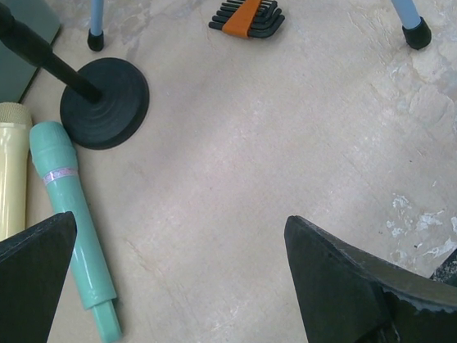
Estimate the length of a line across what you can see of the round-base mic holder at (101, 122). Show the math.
Physical span ≈ 10.8 cm
Opposite edges: (75, 143), (133, 65)
Apparent span = sqrt((133 - 75)^2 + (143 - 65)^2) = 97 px
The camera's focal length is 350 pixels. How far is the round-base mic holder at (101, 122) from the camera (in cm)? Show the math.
Distance from the camera = focal length * physical span / apparent span = 350 * 10.8 / 97 = 39.0 cm
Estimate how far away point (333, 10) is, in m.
0.359
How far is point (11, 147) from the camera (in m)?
0.391
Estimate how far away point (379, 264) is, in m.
0.091
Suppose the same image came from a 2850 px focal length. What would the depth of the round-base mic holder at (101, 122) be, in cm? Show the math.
Distance from the camera = focal length * physical span / apparent span = 2850 * 10.8 / 97 = 317.3 cm
